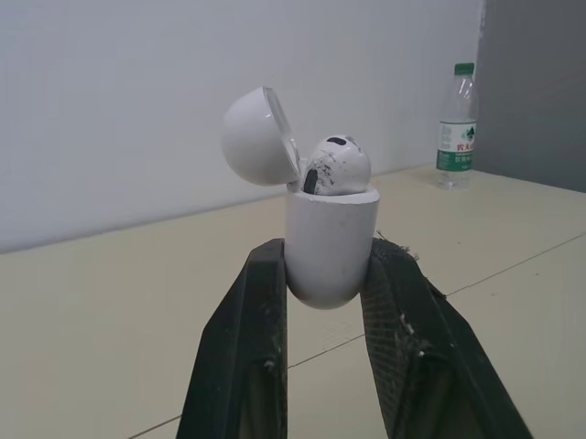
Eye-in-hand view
The lid located at (259, 148) has a width of 1.5 cm.
